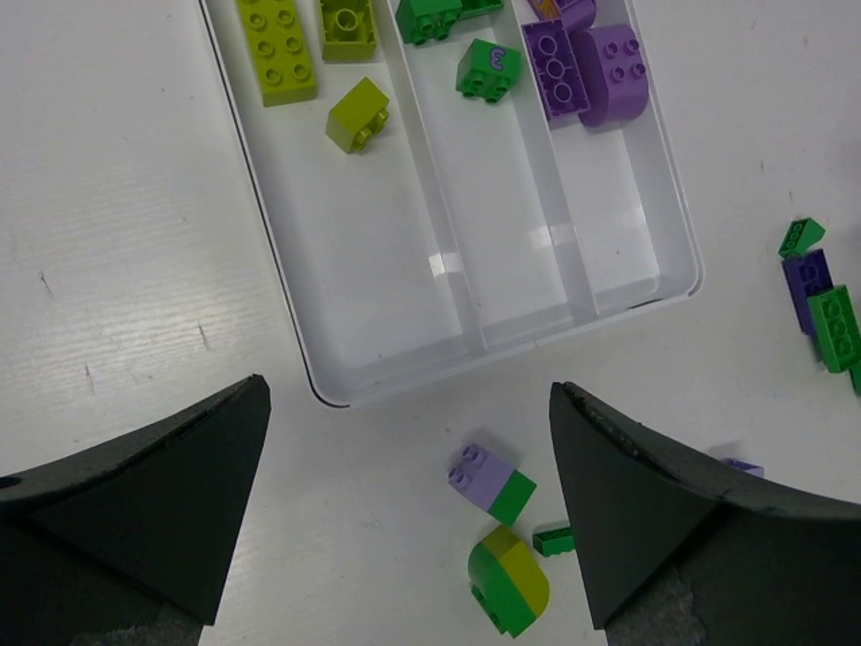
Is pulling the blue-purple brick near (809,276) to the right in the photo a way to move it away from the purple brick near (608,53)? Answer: yes
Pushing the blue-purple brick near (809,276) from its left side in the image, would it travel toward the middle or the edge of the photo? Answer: the edge
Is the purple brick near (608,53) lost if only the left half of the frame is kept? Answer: yes
